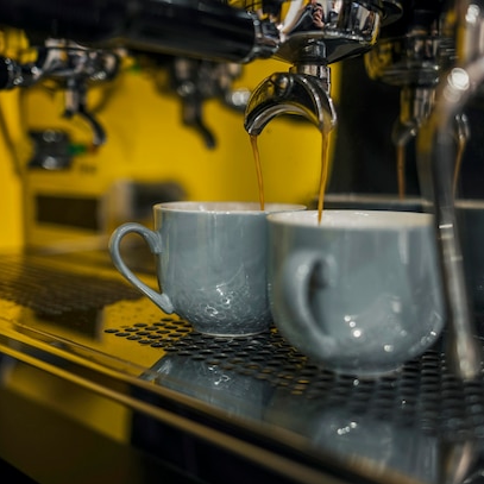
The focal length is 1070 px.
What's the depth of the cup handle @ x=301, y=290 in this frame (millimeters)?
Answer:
502 millimeters.
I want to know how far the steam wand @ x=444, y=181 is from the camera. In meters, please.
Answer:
0.489 meters.
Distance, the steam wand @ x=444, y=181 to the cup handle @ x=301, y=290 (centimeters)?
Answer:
8.3 centimeters.
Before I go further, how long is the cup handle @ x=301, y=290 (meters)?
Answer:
0.049 meters.
